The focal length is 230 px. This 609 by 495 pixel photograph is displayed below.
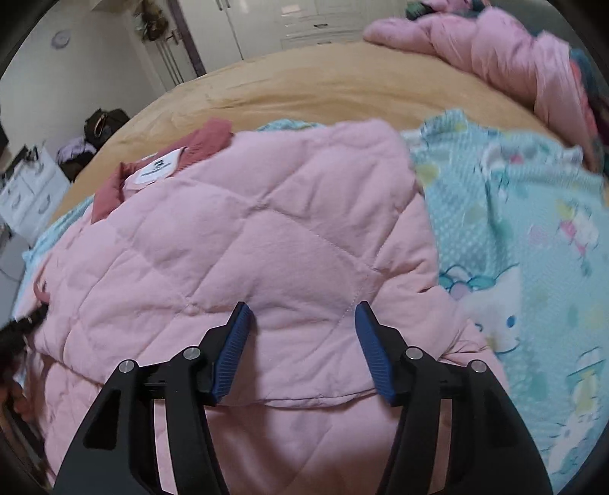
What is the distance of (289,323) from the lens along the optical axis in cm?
11.0

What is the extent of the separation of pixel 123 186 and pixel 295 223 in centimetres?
29.1

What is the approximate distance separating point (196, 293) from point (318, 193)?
3.53 inches

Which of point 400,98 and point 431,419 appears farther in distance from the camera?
point 400,98

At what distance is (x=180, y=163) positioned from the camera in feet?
0.71

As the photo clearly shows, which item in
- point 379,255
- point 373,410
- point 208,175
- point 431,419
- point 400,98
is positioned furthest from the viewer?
point 400,98

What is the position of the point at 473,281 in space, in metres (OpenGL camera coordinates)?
(0.111, -0.021, -0.121)

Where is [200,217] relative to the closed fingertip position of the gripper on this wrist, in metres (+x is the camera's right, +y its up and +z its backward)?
(-0.065, 0.056, -0.006)

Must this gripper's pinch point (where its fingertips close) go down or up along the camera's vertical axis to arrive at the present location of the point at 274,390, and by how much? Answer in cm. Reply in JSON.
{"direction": "down", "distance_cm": 2.9}

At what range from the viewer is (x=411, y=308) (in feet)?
0.34

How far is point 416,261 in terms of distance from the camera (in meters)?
0.11

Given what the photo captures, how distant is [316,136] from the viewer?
16.3 centimetres

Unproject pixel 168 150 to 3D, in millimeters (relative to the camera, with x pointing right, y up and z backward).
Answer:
(-194, 143, -277)

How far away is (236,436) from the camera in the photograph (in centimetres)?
8.6

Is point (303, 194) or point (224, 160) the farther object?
point (224, 160)

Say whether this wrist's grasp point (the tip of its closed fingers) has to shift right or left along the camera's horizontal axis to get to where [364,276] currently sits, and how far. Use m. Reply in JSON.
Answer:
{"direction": "right", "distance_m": 0.030}

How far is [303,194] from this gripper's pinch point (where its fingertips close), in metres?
0.07

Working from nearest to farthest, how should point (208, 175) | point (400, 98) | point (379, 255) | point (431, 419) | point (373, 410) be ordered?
1. point (431, 419)
2. point (373, 410)
3. point (379, 255)
4. point (208, 175)
5. point (400, 98)

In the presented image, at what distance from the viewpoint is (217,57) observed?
1.61m

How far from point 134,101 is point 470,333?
10.672ft

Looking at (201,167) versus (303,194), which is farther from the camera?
(201,167)

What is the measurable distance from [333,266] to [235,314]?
5.3 cm

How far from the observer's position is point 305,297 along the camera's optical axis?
11.2 centimetres

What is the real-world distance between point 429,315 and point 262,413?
9.5 cm

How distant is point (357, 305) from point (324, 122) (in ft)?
0.85

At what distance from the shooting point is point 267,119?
0.32 metres

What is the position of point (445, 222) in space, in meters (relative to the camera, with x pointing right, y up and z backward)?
(0.107, 0.021, -0.152)
